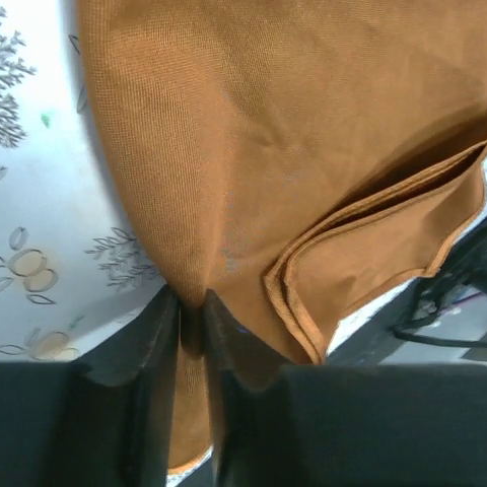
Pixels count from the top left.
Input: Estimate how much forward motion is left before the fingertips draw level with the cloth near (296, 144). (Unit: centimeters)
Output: 4 centimeters
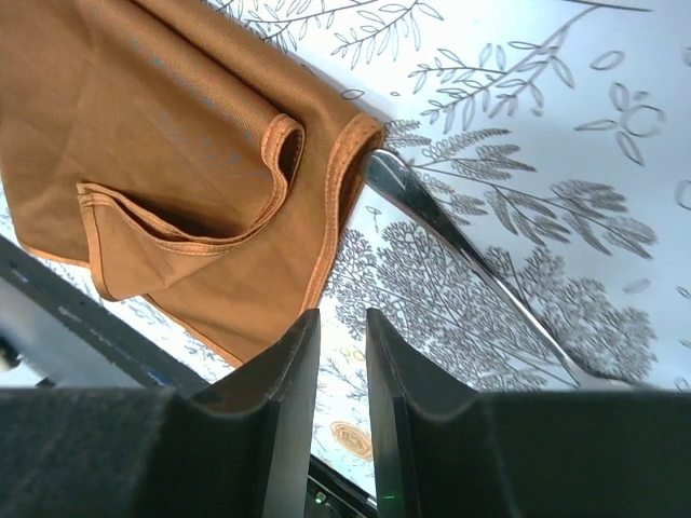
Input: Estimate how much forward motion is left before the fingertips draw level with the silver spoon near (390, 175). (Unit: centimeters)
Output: 4 centimeters
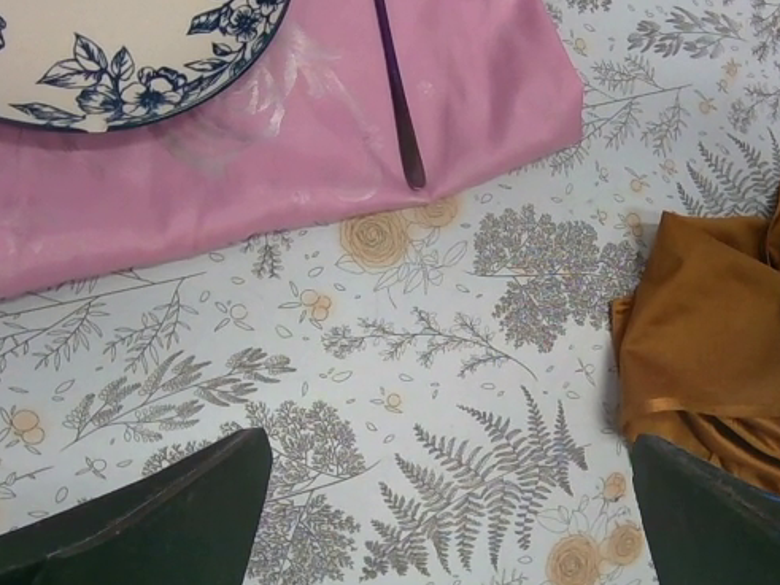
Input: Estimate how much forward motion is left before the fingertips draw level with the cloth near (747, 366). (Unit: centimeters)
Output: 18 centimeters
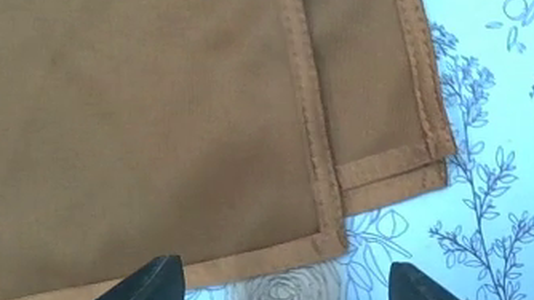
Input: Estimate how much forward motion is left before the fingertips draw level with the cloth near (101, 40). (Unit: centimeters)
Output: 9 centimeters
